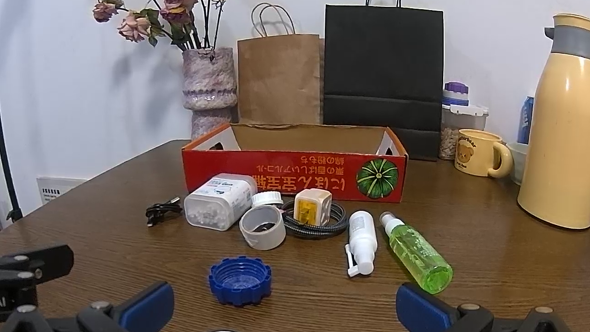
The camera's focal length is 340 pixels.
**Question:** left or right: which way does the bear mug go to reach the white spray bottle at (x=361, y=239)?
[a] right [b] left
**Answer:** b

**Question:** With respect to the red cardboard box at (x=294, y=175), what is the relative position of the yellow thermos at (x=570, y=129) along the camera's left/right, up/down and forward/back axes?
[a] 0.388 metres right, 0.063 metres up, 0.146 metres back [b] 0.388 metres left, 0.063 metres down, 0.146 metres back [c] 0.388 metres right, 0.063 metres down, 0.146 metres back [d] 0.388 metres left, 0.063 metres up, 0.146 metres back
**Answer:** a

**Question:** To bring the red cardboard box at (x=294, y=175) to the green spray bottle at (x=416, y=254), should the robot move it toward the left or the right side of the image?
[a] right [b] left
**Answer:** a

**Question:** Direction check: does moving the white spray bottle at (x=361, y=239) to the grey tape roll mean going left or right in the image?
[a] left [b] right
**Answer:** a

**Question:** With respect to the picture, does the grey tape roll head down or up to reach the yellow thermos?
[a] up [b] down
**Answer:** a

